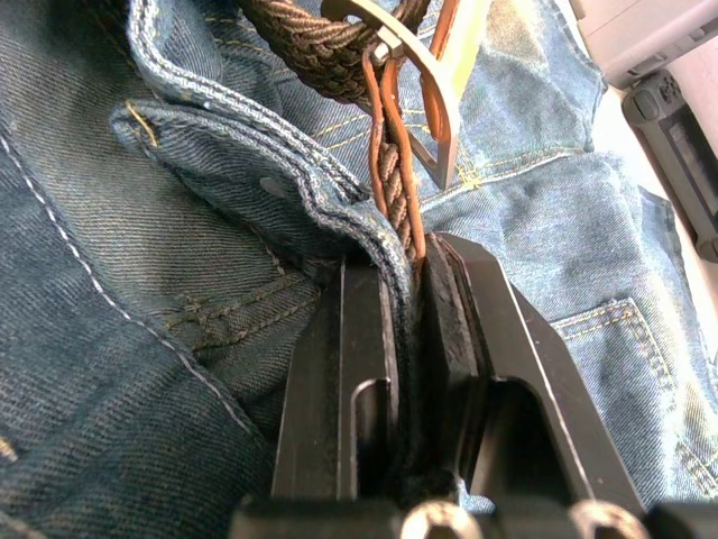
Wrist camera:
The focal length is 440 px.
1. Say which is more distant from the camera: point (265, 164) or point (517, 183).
point (517, 183)
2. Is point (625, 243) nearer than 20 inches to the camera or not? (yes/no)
yes
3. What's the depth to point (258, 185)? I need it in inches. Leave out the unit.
3.6
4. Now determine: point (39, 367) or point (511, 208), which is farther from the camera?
point (511, 208)
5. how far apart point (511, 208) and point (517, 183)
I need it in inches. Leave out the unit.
0.8
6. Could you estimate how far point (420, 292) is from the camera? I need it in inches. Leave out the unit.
3.0
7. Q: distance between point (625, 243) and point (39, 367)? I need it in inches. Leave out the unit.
8.7
